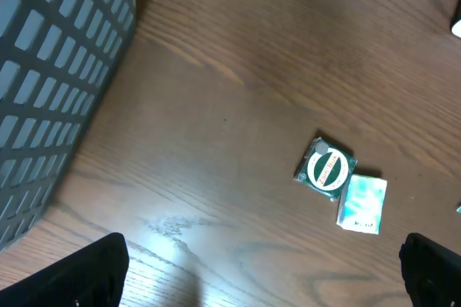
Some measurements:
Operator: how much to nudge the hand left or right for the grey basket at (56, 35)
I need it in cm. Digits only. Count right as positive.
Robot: -15.6
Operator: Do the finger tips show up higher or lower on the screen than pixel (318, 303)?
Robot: higher
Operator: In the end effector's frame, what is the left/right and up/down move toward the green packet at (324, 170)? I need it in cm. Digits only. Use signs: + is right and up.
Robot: [8.3, -11.8]
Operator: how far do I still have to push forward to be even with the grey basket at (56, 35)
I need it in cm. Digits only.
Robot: 15.8
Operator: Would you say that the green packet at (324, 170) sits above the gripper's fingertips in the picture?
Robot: yes
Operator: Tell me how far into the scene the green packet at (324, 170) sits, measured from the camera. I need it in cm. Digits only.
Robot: 37.7
